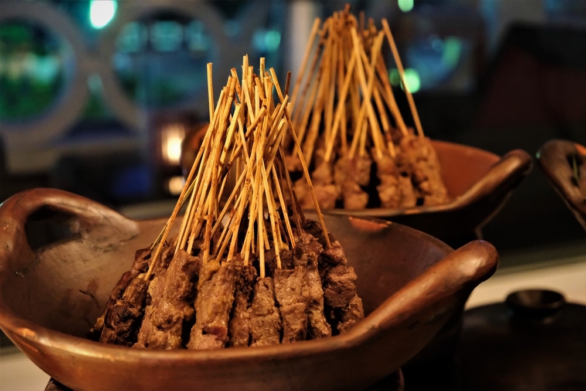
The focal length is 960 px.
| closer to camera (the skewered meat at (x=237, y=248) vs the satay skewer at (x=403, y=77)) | the skewered meat |
